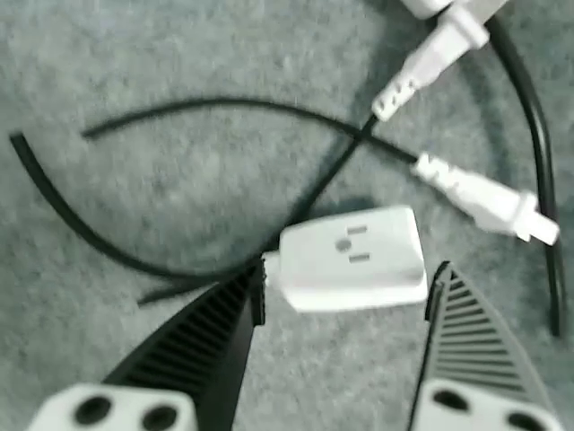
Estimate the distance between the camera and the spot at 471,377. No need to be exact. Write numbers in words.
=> Eight centimetres.
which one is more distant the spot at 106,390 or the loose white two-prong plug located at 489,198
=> The loose white two-prong plug located at 489,198.
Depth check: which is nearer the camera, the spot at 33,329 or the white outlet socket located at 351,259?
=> The white outlet socket located at 351,259.
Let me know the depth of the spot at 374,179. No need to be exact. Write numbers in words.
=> Fifteen centimetres.
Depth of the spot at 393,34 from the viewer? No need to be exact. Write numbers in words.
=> Fourteen centimetres.
